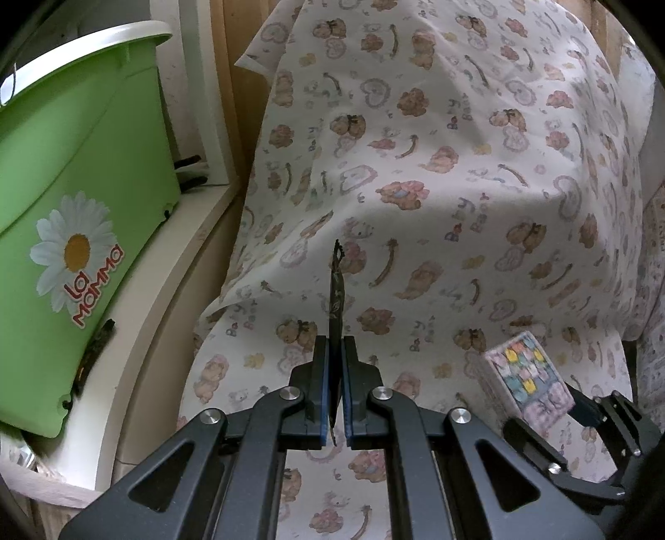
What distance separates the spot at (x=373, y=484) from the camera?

14.5 centimeters

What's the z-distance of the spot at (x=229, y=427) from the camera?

6.2 centimeters

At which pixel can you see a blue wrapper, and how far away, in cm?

blue wrapper not visible

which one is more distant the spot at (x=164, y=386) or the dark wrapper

the spot at (x=164, y=386)

